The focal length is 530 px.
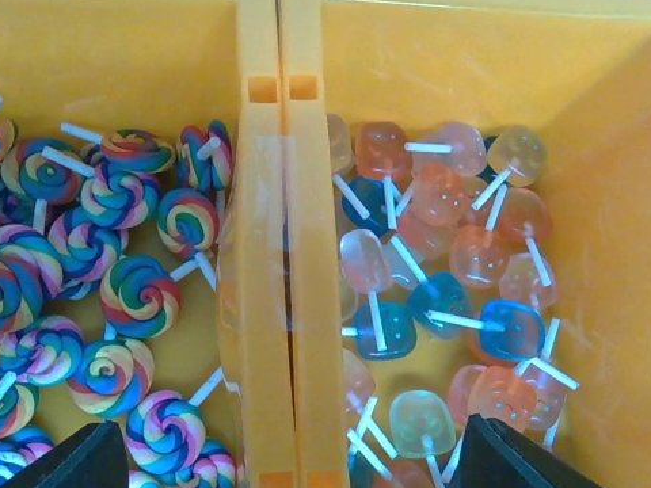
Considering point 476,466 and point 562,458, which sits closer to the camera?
point 476,466

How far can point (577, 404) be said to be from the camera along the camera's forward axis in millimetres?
202

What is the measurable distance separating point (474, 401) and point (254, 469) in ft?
0.347

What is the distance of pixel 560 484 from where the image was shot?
6.7cm

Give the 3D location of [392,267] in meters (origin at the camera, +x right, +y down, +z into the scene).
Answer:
(0.025, 0.009, 0.203)

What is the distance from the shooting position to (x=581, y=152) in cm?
20.2

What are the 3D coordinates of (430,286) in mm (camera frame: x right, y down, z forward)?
(39, 16, 201)

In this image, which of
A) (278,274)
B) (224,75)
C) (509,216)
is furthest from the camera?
(509,216)

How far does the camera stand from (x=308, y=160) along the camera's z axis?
0.129 metres

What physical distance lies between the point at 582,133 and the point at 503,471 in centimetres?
15.8

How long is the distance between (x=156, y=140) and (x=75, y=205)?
38 millimetres

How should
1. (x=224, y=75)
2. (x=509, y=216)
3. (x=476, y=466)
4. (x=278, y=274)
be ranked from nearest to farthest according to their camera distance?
1. (x=476, y=466)
2. (x=278, y=274)
3. (x=224, y=75)
4. (x=509, y=216)

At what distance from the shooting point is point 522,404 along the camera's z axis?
0.189m

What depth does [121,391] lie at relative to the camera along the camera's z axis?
0.570ft

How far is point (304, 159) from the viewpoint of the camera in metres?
0.129

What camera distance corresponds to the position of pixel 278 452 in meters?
0.112

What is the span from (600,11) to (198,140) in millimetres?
130

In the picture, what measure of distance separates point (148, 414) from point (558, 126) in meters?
0.185

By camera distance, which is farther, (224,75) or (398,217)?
(398,217)

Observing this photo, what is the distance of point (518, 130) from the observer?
21.6 cm

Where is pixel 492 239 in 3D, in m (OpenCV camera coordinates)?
(0.064, -0.002, 0.208)

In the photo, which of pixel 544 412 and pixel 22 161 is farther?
pixel 544 412

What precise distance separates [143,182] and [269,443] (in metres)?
0.114
